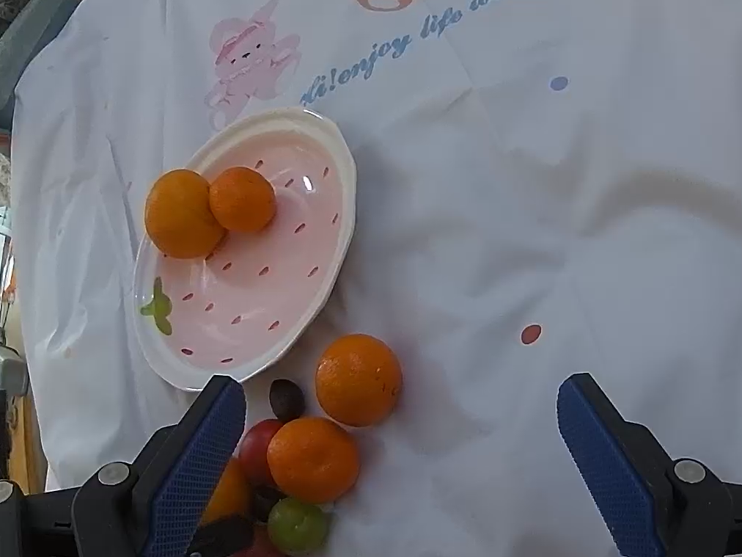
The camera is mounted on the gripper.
1. Edge to edge, how wide is the tangerine at 359,375? Round it. Tell me briefly.
Somewhere near 4 centimetres.
2. How far is the tangerine at 359,375 located from the green fruit at 298,528? Round it. Tell me briefly.
About 8 centimetres.
3. Given the green fruit at 298,528 and the red fruit at 254,448, return the one closer to the camera. Answer in a sentence.
The green fruit is nearer the lens.
4. If you measured straight from the dark fruit at 286,398 to the red fruit at 254,448 with a ruler, what would you get? Round it. Tell me briefly.
Approximately 3 centimetres.
